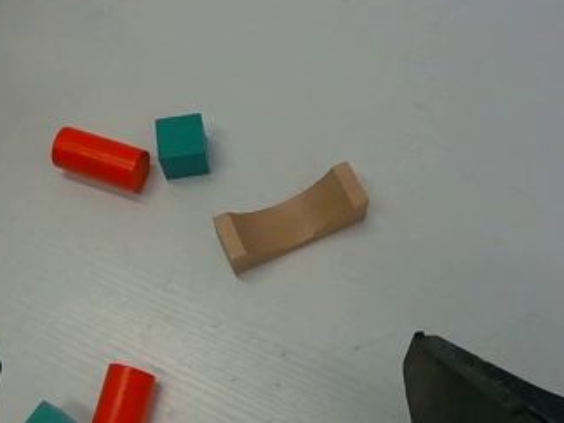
### From the camera's viewpoint, would 'go left of the teal cube located at 180,134' be a good hint for finding the red cylinder located at 84,152?
yes

### Suppose a light puff of air blows the teal cube located at 180,134 slightly toward the camera's left. Do the teal cube located at 180,134 and the red cylinder located at 84,152 end up closer together or further apart?
closer together

